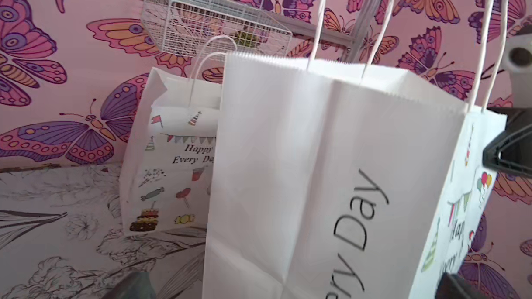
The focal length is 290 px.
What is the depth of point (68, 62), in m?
0.57
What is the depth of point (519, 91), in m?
0.32
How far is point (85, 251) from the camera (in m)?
0.50
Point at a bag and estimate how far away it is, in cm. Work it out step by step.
Pixel: (168, 158)
Edges: (160, 230), (176, 76)
Apparent span = sqrt((176 - 160)^2 + (230 - 76)^2) = 155 px
Actual span: about 28.4 cm
Distance = focal length * actual span / apparent span = 290 * 28.4 / 155 = 53.1 cm
